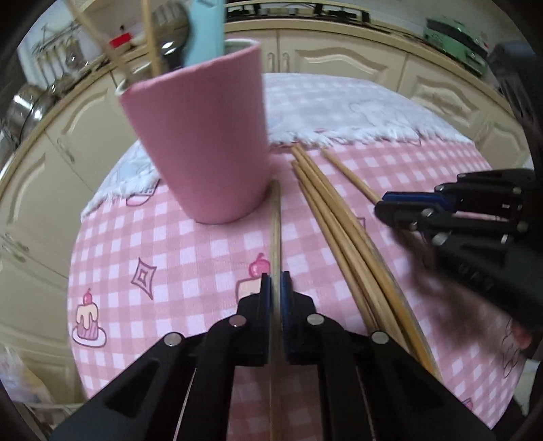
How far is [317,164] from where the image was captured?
17.5cm

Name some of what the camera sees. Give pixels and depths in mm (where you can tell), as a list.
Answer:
- light-blue utensil (207, 26)
- pink cup (203, 135): 86 mm
- single wooden chopstick (276, 217): 150 mm

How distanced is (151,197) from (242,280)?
0.383 ft

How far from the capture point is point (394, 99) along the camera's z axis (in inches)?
9.51

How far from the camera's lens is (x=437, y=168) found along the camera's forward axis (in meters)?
0.173

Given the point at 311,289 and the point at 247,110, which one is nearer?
the point at 247,110

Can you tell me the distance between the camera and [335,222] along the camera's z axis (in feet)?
0.465

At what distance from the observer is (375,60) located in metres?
0.434

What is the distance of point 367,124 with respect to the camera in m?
0.202

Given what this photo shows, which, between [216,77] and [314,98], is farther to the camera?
[314,98]

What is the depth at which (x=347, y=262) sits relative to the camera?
130 mm

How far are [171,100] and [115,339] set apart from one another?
0.161 metres

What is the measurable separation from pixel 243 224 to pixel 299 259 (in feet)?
0.154

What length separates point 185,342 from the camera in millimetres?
67

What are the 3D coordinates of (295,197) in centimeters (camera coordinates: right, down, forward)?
(1.6, -2.3, 15.8)

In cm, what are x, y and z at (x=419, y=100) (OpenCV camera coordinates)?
(50.7, -44.0, 49.1)

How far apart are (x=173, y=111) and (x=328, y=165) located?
13.7 cm
